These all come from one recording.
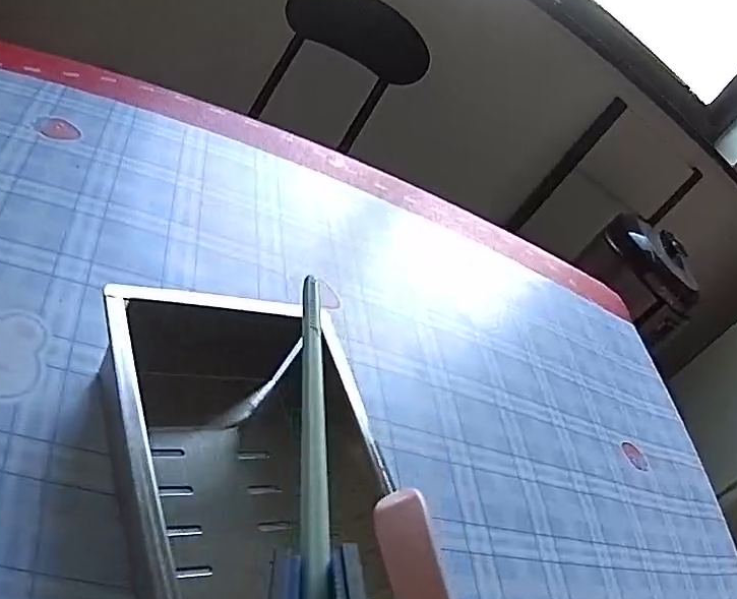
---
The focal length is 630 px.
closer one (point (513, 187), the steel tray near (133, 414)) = steel tray near (133, 414)
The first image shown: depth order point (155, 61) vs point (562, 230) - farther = point (562, 230)
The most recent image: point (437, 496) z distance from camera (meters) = 0.29
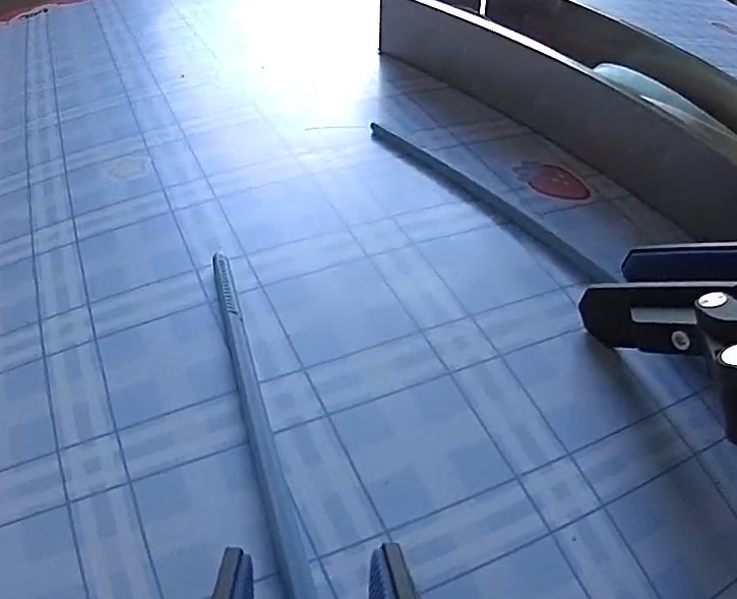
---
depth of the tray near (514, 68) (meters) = 0.25
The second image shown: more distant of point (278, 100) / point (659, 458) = point (278, 100)
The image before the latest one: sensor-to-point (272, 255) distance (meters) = 0.35
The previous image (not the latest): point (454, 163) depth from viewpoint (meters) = 1.37
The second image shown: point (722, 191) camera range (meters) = 0.20
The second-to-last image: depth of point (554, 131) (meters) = 1.35
